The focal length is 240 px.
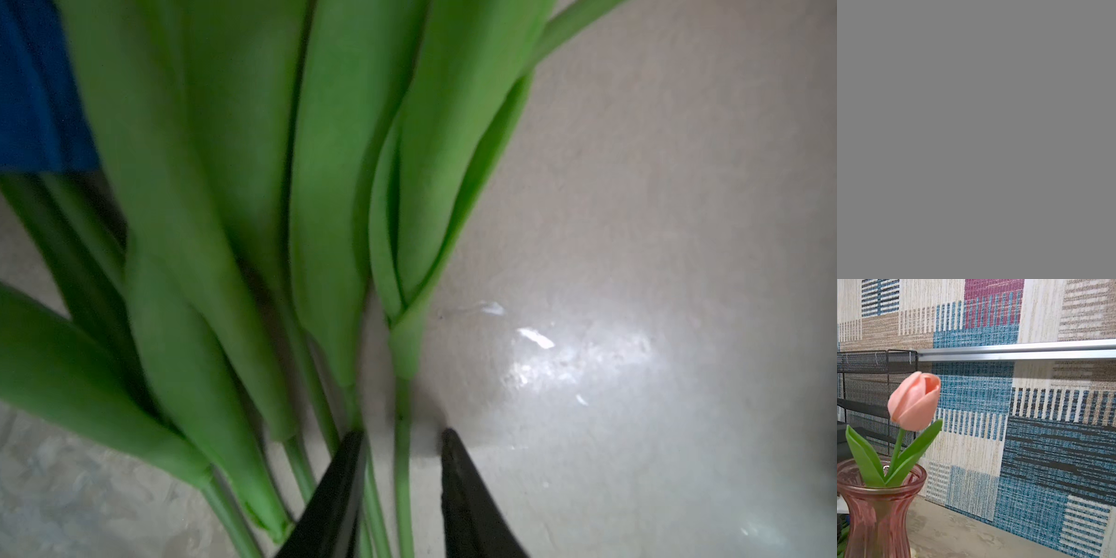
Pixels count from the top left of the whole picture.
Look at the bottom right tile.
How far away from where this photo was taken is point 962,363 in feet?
2.18

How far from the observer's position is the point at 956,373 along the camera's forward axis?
67.2cm

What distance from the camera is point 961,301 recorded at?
0.65m

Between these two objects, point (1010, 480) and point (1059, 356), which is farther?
point (1010, 480)

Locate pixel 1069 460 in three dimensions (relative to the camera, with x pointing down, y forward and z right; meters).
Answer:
(0.086, 0.601, 0.182)

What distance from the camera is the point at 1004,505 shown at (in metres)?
0.65

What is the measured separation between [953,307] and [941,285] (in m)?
0.07

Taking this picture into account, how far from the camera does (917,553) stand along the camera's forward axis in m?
0.45

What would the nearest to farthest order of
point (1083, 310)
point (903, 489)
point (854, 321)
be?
point (903, 489), point (1083, 310), point (854, 321)

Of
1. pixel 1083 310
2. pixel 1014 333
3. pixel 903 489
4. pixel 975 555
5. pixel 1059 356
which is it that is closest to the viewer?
pixel 903 489

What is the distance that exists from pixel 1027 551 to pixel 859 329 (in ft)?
2.51

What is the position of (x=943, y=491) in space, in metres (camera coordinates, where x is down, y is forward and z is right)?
(0.199, 0.700, -0.094)

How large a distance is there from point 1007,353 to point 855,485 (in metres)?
0.46

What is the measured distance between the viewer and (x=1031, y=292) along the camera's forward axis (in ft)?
1.95

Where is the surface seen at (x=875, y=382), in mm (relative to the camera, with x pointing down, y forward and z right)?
(-109, 713, -310)

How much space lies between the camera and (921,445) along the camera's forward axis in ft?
0.68

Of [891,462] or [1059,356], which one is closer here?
[891,462]

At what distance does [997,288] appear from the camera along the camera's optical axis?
615mm

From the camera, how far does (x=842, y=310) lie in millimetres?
785

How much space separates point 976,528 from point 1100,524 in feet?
0.79

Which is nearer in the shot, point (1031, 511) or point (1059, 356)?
point (1059, 356)

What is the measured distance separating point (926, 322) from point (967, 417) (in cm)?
27.2

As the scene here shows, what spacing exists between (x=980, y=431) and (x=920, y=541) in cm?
29.7
